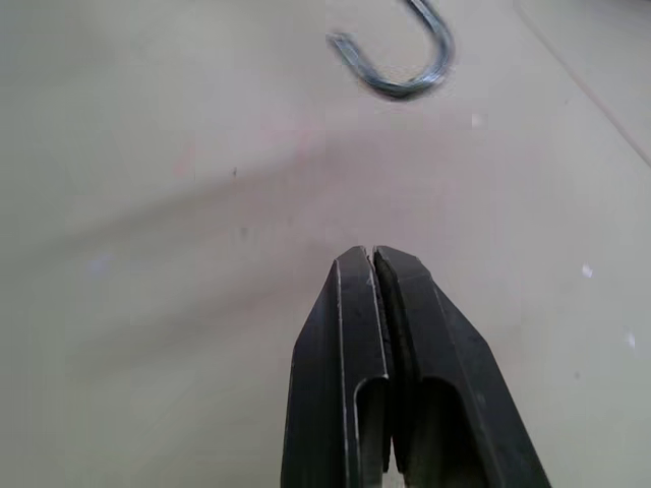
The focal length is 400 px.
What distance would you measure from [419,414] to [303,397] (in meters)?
0.017

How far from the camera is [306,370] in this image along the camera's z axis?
0.205ft

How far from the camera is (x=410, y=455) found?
6.3cm

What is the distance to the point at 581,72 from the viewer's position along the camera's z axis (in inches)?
8.29

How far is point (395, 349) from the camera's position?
6.4cm

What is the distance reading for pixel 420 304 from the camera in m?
0.068

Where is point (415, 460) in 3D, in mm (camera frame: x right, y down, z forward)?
(15, 35, 63)

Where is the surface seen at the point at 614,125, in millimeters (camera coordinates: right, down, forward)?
(157, -62, 213)

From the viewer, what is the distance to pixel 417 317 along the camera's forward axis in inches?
2.56

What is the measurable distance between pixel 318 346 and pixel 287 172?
0.361 feet

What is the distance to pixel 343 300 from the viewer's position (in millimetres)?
72

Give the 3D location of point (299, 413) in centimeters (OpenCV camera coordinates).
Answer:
(-0.3, 2.5, 5.8)

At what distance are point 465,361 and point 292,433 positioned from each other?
0.090 feet

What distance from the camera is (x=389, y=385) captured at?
61 millimetres

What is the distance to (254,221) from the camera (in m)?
0.151
